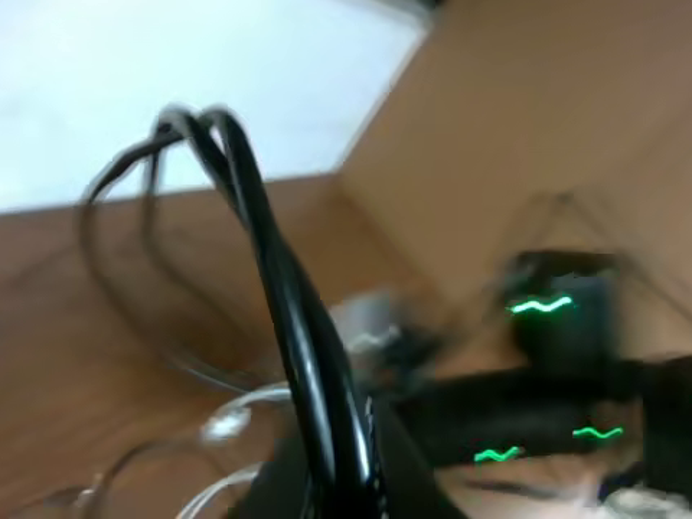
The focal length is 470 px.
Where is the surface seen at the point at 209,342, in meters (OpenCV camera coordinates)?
(-0.172, 0.105, 0.591)

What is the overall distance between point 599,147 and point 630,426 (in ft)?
2.104

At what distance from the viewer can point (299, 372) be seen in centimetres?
8.3

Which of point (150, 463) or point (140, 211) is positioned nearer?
point (150, 463)

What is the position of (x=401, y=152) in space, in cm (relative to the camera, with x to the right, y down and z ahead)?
(11.4, -22.2, 96.8)

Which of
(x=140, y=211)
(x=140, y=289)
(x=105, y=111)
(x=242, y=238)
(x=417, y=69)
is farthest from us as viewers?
(x=417, y=69)

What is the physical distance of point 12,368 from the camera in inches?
17.60

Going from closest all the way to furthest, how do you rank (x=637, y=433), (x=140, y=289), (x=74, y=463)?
(x=637, y=433) < (x=74, y=463) < (x=140, y=289)

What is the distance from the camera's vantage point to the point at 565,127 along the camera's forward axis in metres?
0.781

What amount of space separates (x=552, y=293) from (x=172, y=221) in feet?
1.947

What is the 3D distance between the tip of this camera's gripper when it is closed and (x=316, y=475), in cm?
1.9

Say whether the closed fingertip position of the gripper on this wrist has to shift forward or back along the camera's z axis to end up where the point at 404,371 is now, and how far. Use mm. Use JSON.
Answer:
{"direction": "forward", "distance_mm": 159}

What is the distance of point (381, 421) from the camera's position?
3.26 inches

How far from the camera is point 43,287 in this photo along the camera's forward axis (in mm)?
518

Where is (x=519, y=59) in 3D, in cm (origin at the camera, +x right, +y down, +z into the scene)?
(29.8, -34.3, 79.9)

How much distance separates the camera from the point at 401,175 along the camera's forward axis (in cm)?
98.0

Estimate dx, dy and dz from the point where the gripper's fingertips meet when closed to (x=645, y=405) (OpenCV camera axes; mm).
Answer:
(157, 43, 147)

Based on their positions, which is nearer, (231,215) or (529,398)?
(529,398)

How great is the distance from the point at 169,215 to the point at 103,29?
287 mm

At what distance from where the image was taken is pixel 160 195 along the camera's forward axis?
72.4 cm

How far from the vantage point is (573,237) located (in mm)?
814

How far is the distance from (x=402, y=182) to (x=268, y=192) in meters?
0.282

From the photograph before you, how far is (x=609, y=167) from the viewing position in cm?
75.8

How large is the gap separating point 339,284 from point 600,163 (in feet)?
1.566

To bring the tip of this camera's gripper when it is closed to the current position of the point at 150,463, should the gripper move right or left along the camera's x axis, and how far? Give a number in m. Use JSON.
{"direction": "left", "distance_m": 0.192}

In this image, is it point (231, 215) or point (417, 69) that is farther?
point (417, 69)

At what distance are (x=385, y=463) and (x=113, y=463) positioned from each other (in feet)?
1.522
